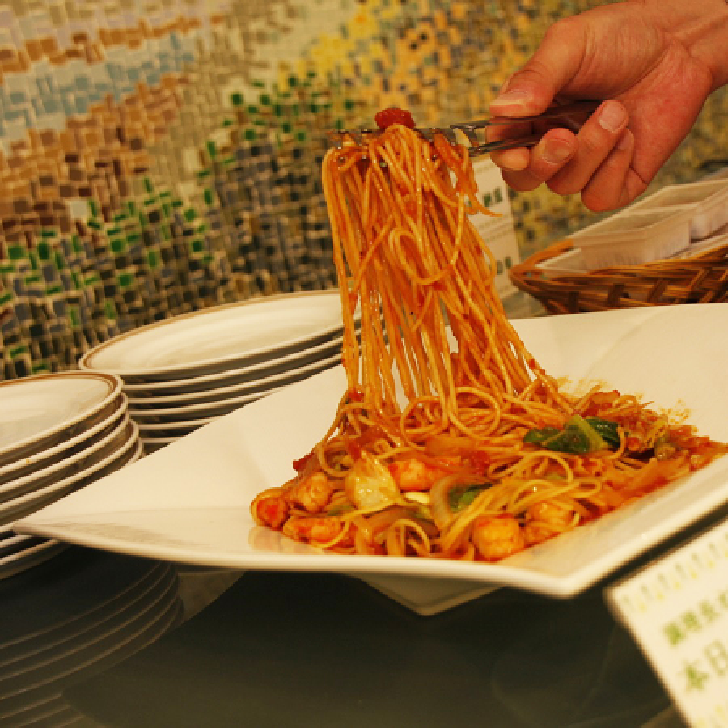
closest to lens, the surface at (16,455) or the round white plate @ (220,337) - The surface at (16,455)
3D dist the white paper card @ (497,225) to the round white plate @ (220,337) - 27.4 centimeters
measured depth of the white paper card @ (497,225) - 104.5 centimeters
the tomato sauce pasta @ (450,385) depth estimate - 73.1 centimeters
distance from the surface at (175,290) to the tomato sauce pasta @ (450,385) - 25.7 centimeters
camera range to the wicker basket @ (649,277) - 85.2 centimeters
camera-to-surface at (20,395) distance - 76.6 centimeters
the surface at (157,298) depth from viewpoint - 89.6 centimeters
